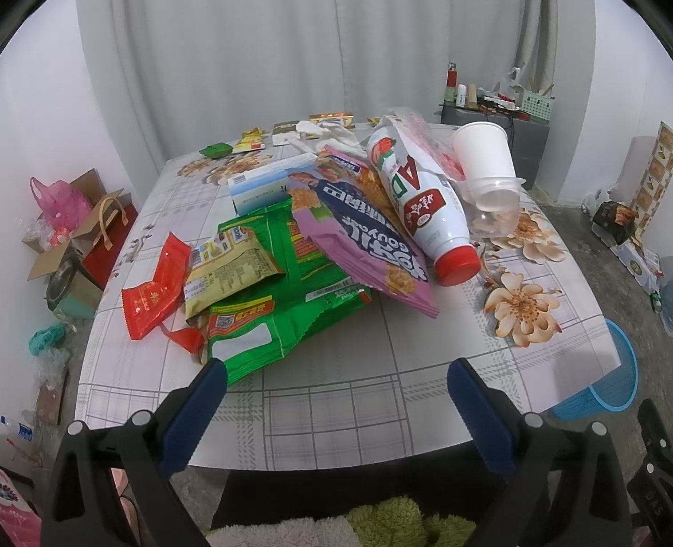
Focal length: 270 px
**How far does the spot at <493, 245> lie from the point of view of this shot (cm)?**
26.3 centimeters

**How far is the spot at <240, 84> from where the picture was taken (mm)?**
852 millimeters

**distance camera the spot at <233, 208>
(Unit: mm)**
348 millimeters

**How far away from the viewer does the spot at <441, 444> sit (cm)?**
14.6 centimeters

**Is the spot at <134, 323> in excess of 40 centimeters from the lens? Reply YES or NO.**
NO

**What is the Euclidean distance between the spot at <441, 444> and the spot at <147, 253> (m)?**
0.385 meters

